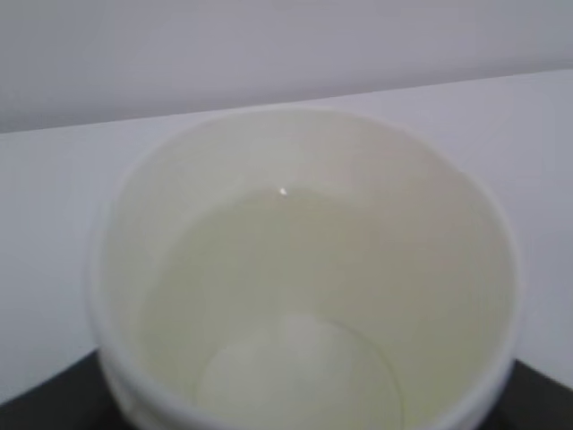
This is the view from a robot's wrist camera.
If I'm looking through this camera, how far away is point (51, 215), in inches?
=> Roughly 8 in.
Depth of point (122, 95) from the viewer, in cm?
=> The depth is 32 cm.
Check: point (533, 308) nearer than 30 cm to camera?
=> yes
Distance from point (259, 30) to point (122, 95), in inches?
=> That's roughly 4 in.
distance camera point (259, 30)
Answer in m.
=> 0.32 m, roughly.
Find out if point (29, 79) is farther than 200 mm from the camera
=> yes
